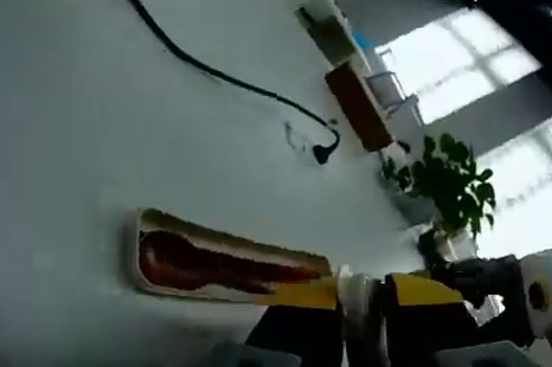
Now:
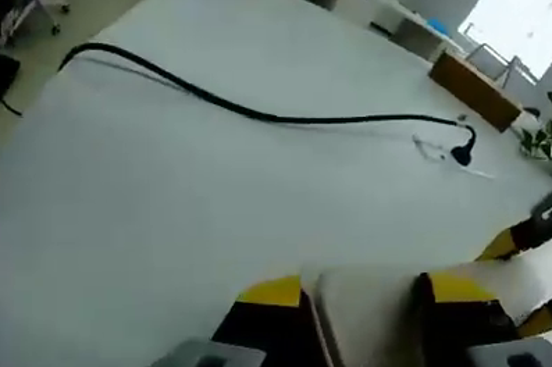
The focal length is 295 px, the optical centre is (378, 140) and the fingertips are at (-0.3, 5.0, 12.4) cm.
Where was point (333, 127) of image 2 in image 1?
[228, 85]
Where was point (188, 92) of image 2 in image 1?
[131, 3]
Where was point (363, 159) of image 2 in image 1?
[238, 125]
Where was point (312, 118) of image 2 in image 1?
[215, 71]
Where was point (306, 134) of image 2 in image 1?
[205, 83]
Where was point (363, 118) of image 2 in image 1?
[254, 88]
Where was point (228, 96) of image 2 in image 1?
[159, 22]
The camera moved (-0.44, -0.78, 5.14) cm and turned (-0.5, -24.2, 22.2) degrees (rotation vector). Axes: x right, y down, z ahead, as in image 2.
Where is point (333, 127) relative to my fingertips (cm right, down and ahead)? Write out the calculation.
In image 1: (228, 85)
Lens distortion: too large to triangulate
Estimated depth ≈ 32.4 cm
Right of the camera ≈ -5.1 cm
Down from the camera ≈ -1.5 cm
From the fingertips = (right, down, depth) - fingertips = (-5.1, -1.5, 32.4) - (-0.3, 5.0, 12.4) = (-4.8, -6.5, 20.0) cm
Between the fingers? no
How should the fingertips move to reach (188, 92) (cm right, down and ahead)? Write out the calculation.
In image 1: (131, 3)
Lens distortion: too large to triangulate
Estimated depth ≈ 22.5 cm
Right of the camera ≈ -17.3 cm
Down from the camera ≈ -4.4 cm
From the fingertips = (right, down, depth) - fingertips = (-17.3, -4.4, 22.5) - (-0.3, 5.0, 12.4) = (-17.0, -9.4, 10.1) cm
Between the fingers? no
